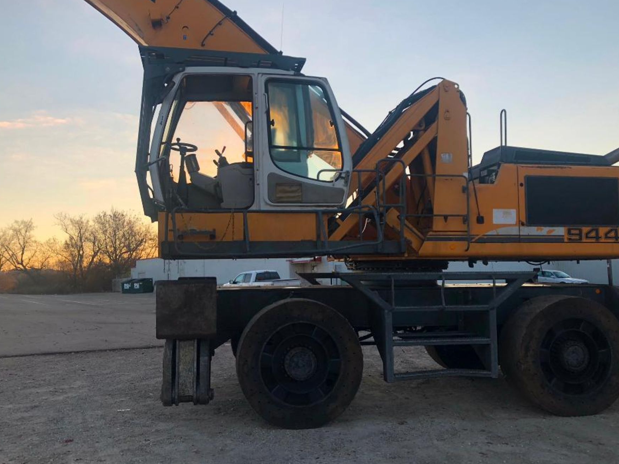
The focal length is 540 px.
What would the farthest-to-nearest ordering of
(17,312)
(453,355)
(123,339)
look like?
(17,312) → (123,339) → (453,355)

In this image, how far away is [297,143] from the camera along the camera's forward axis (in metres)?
5.62

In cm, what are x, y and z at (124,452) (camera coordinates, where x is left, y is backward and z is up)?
(168, -483, -200)

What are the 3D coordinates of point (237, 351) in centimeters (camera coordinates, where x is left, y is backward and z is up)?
(75, -554, -124)

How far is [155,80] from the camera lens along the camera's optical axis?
18.6 feet

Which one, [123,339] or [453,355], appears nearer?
[453,355]

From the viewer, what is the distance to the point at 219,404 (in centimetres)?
655

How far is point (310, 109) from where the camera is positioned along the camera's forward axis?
5.72 metres

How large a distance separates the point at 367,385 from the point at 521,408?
6.75ft

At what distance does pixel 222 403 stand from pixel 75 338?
27.7ft

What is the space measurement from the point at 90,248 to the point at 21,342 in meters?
62.9

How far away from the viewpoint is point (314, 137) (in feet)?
18.6

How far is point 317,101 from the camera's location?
576cm

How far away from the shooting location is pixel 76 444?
16.7 feet

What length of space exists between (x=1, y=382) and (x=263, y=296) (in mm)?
4916

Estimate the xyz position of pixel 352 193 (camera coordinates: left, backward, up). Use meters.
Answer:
(-0.48, -5.99, 0.43)

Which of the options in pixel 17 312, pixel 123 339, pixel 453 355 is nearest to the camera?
pixel 453 355

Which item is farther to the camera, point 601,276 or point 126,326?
point 601,276

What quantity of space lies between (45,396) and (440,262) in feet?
18.0

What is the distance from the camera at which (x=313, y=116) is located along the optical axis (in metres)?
5.73

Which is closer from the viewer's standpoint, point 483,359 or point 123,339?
point 483,359

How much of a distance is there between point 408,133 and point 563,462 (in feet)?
12.2

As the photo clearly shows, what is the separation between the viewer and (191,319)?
17.8ft
